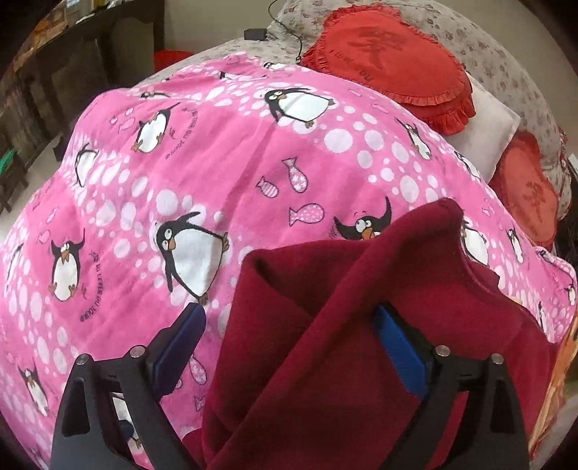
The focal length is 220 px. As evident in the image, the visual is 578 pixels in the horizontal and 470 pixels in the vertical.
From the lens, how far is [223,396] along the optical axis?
0.081 m

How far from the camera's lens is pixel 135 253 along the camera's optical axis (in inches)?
4.73

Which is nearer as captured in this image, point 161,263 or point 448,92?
point 161,263

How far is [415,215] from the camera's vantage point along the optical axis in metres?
0.085

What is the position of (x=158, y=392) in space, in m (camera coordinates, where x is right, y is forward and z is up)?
(-0.044, 0.052, -0.050)

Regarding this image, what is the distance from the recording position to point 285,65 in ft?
1.090

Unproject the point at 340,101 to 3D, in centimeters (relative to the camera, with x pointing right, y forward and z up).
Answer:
(4.1, 15.1, 11.5)

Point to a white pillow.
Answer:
(488, 130)

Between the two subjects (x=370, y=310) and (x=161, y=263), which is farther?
(x=161, y=263)

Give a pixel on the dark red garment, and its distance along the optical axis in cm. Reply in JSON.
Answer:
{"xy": [325, 344], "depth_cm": 7.6}

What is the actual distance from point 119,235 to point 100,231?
20mm

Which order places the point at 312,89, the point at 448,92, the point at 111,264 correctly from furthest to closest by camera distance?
the point at 448,92
the point at 312,89
the point at 111,264

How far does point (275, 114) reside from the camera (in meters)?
0.137

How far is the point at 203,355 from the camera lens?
0.112 meters

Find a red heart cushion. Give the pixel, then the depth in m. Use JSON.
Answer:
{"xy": [394, 69], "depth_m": 0.304}

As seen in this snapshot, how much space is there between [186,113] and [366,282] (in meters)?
0.165

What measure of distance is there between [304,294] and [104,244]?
0.140 metres

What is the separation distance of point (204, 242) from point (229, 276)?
0.078 ft

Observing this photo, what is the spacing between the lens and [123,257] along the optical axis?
0.386ft

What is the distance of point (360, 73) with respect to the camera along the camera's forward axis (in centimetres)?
33.6
